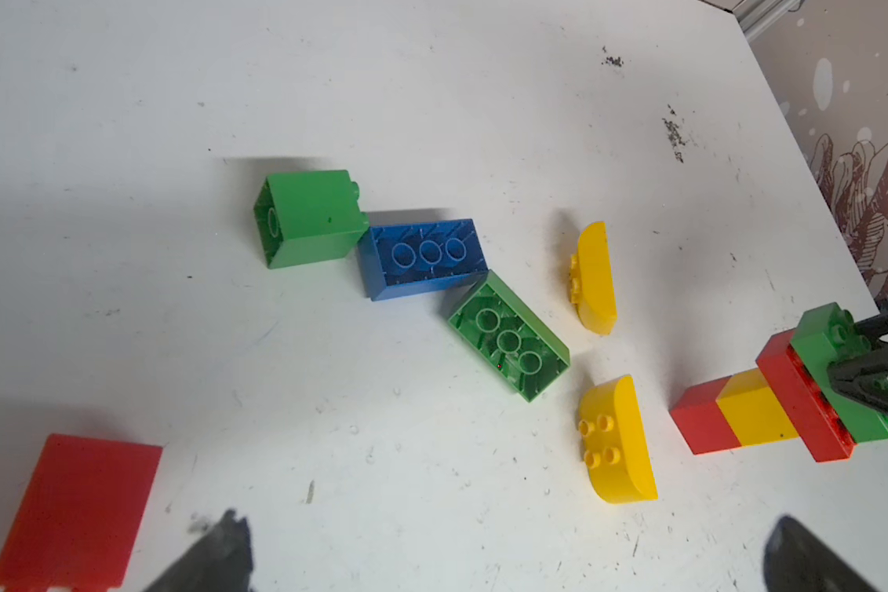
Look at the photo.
You're trying to reach the blue brick seen at (416,257). Move left or right? Reply in plain English.
=> To center on the blue brick seen at (416,257), the arm must translate left.
Distance between end-effector fingertips and the square green block seen at (311,221) in inches? Reply in plain English.
=> Distance from the claw tips to the square green block seen at (311,221) is estimated at 7.0 inches.
Where does the small green brick seen at (829,342) sit, left or right, with respect to the gripper? Reply in plain English.
=> The small green brick seen at (829,342) is positioned to the gripper's right.
i need the depth for the blue brick seen at (416,257)
(Unit: inches) Reply in plain English.
=> The range from the camera to the blue brick seen at (416,257) is 11.0 inches.
How far must you still advance to be level with the small green brick seen at (829,342) in inches? Reply in plain English.
=> The approach-axis offset between the TCP and the small green brick seen at (829,342) is 6.6 inches.
